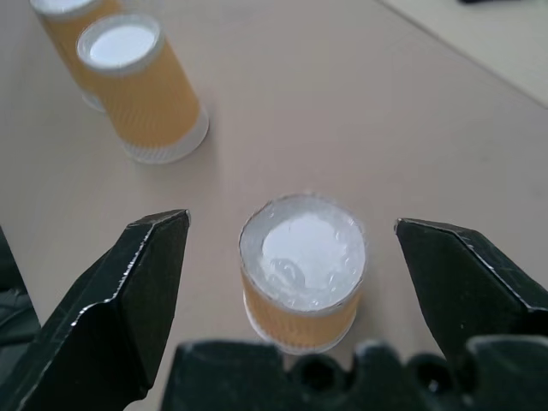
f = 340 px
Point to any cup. (301, 265)
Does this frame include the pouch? No.
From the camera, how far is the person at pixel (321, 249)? No person in view, so I can't say.
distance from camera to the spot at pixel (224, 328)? 197 mm or so.
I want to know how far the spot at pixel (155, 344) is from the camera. About 70 mm from the camera.
